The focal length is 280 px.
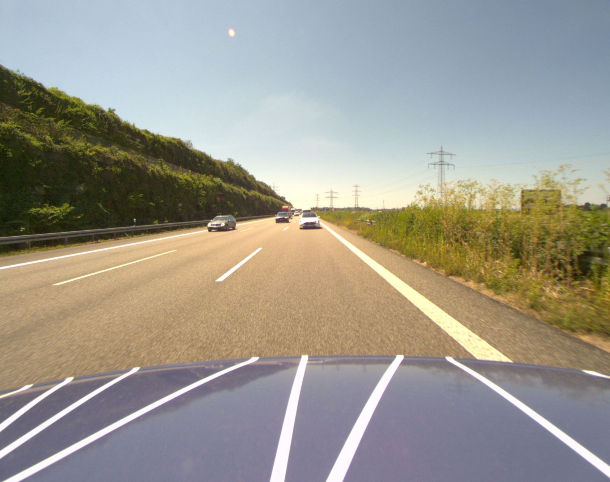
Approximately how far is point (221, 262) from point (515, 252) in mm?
8264

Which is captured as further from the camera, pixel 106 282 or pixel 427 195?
pixel 427 195

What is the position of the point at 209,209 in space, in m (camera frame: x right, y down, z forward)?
(-15.61, -5.16, 45.28)

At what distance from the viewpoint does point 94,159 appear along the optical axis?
21.9 meters

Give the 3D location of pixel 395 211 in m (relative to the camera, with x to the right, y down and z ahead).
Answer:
(5.13, -1.72, 15.99)

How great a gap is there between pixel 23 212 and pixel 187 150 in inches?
1650

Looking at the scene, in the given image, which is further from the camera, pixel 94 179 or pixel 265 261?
pixel 94 179

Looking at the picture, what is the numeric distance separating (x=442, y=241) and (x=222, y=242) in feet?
39.4

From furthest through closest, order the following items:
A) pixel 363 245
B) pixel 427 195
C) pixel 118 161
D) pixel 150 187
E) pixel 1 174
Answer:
1. pixel 150 187
2. pixel 118 161
3. pixel 1 174
4. pixel 363 245
5. pixel 427 195

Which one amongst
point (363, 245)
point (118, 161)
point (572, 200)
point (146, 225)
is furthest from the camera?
point (146, 225)

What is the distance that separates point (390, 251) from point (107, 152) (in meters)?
25.9

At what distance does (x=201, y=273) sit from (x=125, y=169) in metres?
23.6

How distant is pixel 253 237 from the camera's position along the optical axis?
19.0 metres

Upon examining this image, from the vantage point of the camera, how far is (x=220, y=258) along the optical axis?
1068 centimetres

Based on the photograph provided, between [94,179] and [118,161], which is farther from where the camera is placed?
[118,161]

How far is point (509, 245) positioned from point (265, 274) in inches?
220

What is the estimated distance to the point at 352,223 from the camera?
24112 mm

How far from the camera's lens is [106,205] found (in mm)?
22702

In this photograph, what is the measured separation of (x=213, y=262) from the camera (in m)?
9.83

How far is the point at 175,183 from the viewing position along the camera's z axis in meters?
35.2

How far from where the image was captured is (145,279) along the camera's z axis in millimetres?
7516

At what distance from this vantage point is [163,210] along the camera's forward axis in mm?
31296

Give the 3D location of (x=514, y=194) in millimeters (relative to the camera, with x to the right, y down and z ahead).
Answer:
(4324, -964, 5745)
